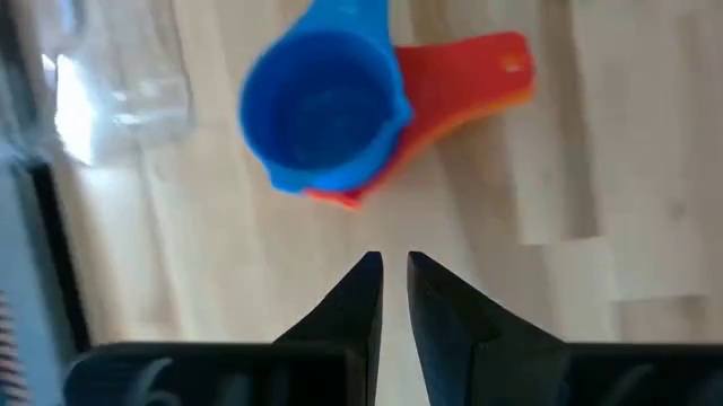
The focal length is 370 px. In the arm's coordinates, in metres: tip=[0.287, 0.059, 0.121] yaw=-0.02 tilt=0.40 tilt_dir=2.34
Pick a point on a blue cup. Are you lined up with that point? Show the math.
Blue cup: at (327, 118)
Going straight down, the gripper lands at: (440, 221)
Gap right in the image ≈ -0.054 m
Gap up in the image ≈ 0.060 m
Image right, in the arm's axes = (cos(yaw), sin(yaw)) = (cos(-0.02), sin(-0.02)) = (1.000, -0.020)
Image up, in the arm's axes = (-sin(yaw), cos(yaw)) = (0.020, 1.000)
Move = gap right × image right + gap up × image up = -0.054 × (1.000, -0.020) + 0.060 × (0.020, 1.000) = (-0.053, 0.061) m
New position = tip + move = (0.287, 0.059) + (-0.053, 0.061) = (0.234, 0.120) m
Distance to move = √((-0.053)² + 0.061²) = 0.081 m
Lined up (within 0.02 m)? 0.081 ≥ 0.02, so no
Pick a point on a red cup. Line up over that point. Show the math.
Red cup: at (475, 70)
Going straight down, the gripper lands at: (440, 221)
Gap right in the image ≈ 0.021 m
Gap up in the image ≈ 0.078 m
Image right, in the arm's axes = (cos(yaw), sin(yaw)) = (cos(-0.02), sin(-0.02)) = (1.000, -0.020)
Image up, in the arm's axes = (-sin(yaw), cos(yaw)) = (0.020, 1.000)
Move = gap right × image right + gap up × image up = 0.021 × (1.000, -0.020) + 0.078 × (0.020, 1.000) = (0.023, 0.078) m
New position = tip + move = (0.287, 0.059) + (0.023, 0.078) = (0.310, 0.137) m
Distance to move = √(0.023² + 0.078²) = 0.081 m
Already lined up (within 0.02 m)? 0.081 ≥ 0.02, so no
